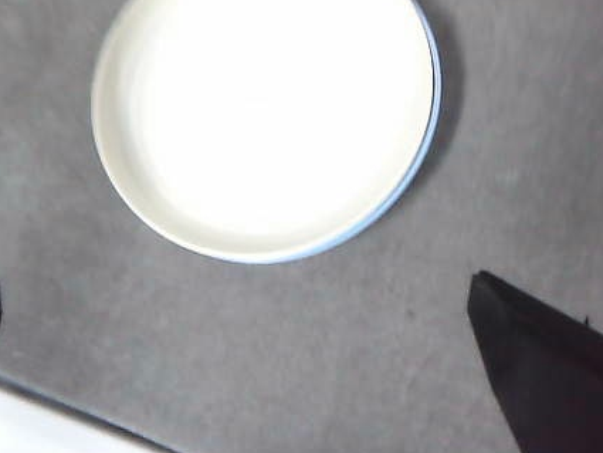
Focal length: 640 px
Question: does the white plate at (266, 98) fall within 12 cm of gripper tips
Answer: no

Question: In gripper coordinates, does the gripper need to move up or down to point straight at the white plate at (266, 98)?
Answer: down

